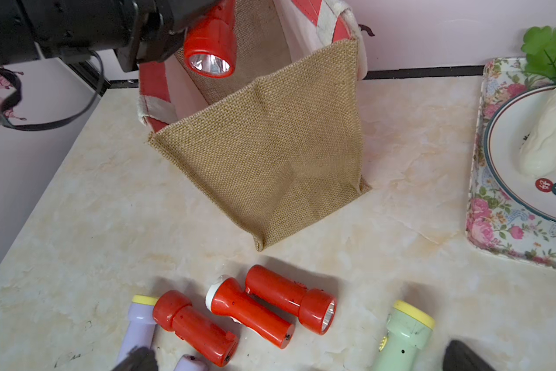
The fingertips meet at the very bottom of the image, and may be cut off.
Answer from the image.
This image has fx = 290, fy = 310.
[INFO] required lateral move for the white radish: right
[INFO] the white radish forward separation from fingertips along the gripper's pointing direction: 272 millimeters
